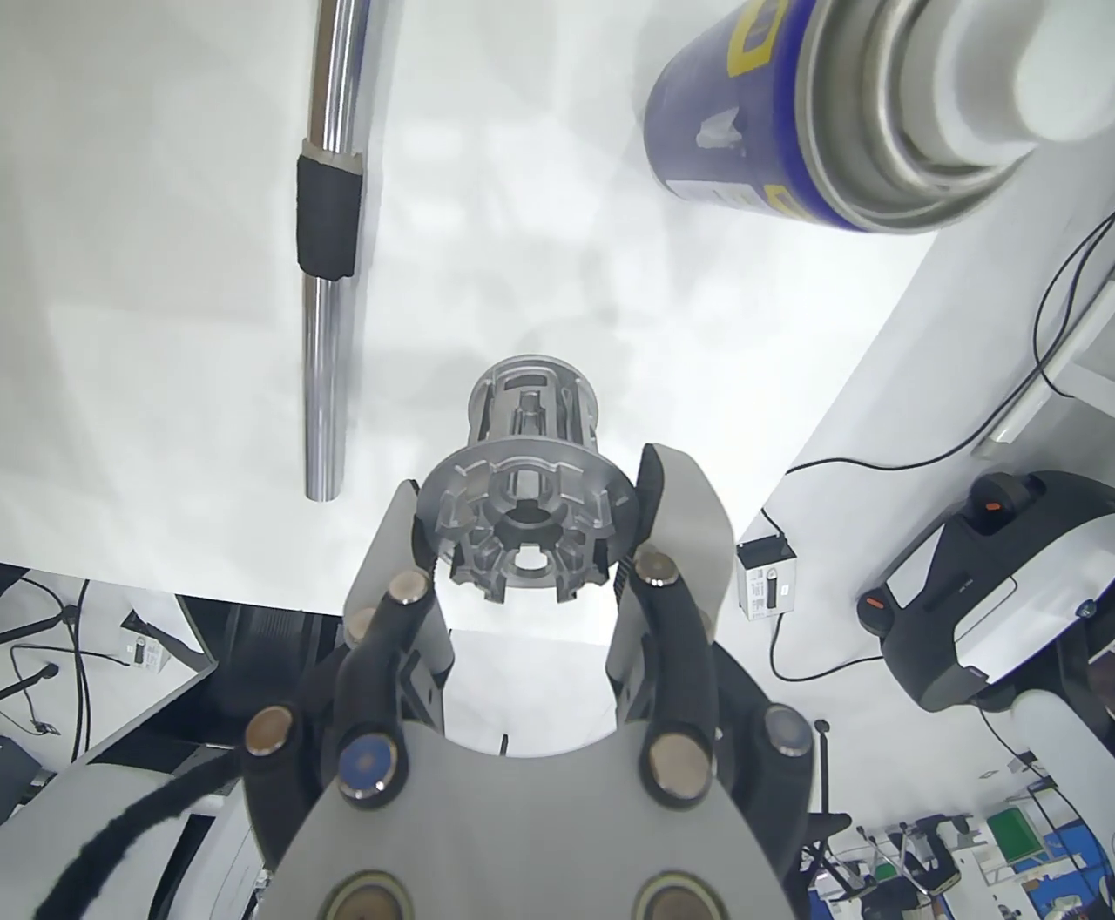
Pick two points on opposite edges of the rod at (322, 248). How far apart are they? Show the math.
Actual span ≈ 1.7 cm
Edge pixels: (299, 247), (355, 251)
Span in pixels = √((355 - 299)² + (251 - 247)²) = 56 px
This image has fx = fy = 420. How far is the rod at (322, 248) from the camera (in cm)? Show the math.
Distance from the camera = focal length × actual span / span in pixels = 420 × 1.7 / 56 = 12.8 cm
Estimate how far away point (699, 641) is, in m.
0.074
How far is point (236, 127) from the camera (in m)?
0.124
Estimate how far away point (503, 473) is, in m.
0.099
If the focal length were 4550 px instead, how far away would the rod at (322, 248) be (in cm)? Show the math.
Distance from the camera = focal length × actual span / span in pixels = 4550 × 1.7 / 56 = 138.1 cm
